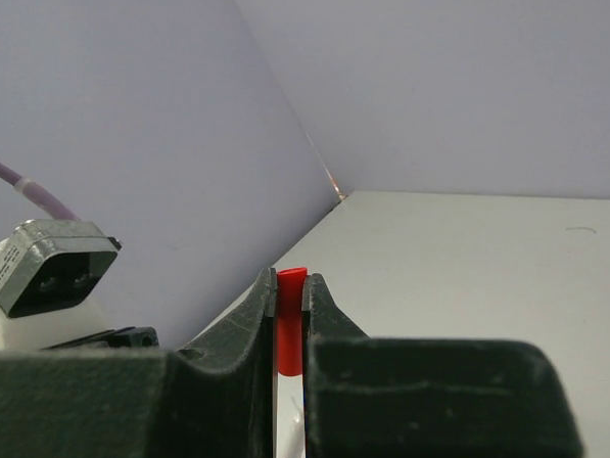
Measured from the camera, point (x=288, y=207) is 0.909 meters away.
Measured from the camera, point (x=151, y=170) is 0.727 meters away.
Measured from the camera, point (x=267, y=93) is 0.848 meters away.
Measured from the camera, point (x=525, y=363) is 0.036 meters away.
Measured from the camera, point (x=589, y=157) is 0.514 meters away.
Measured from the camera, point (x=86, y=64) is 0.651 meters away.
